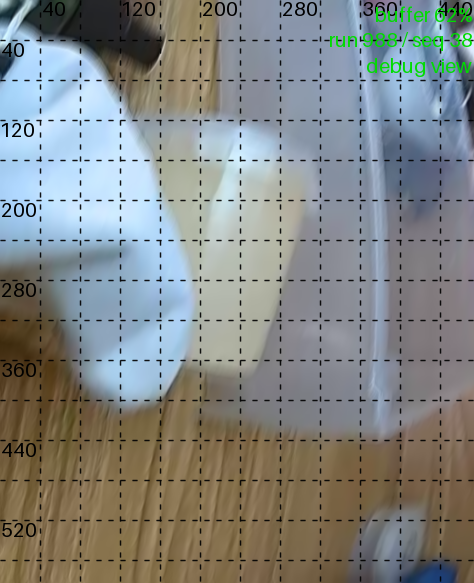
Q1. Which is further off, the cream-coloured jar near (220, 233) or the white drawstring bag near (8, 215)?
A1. The more distant is the cream-coloured jar.

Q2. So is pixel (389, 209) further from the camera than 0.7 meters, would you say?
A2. no

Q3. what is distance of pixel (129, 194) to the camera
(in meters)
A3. Approximately 0.087 meters.

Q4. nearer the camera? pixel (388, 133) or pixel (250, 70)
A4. Pretty sure it's pixel (250, 70).

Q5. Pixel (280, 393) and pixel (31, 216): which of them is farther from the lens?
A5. That would be pixel (280, 393).

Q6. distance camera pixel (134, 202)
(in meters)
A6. 0.087 meters.

